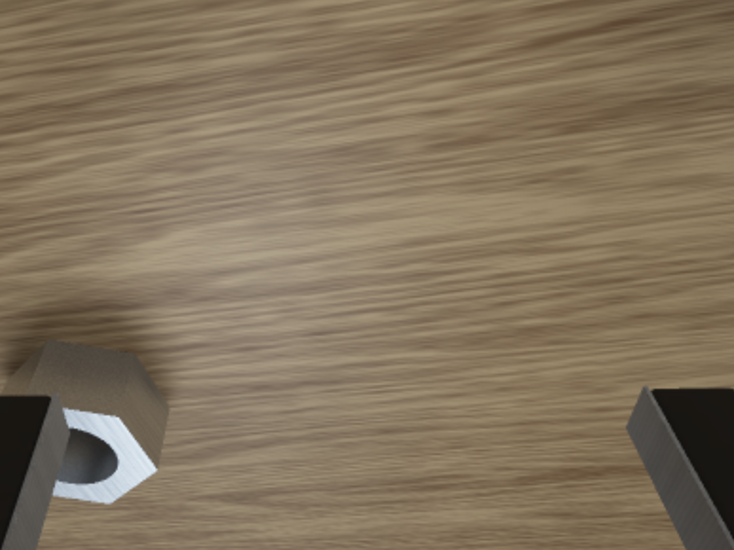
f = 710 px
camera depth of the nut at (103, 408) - 16.2 centimeters
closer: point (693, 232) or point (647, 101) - Point (647, 101)
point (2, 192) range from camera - 14.3 centimeters
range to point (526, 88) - 13.6 centimeters
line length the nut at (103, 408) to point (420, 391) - 8.1 centimeters
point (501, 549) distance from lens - 24.6 centimeters
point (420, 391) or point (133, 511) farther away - Point (133, 511)
